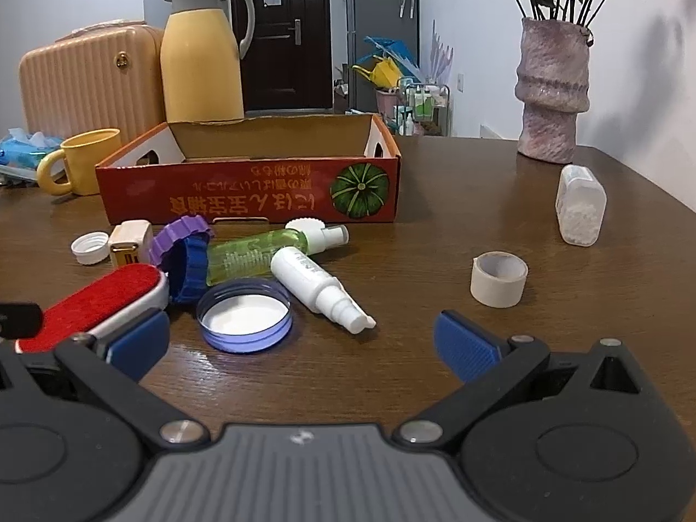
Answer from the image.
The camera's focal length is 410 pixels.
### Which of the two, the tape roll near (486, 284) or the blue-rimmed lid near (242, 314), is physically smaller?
the tape roll

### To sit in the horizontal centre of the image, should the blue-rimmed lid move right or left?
right

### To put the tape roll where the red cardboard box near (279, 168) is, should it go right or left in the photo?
left

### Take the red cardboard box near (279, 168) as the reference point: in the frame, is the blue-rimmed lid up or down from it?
down

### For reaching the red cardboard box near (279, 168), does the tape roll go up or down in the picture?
up

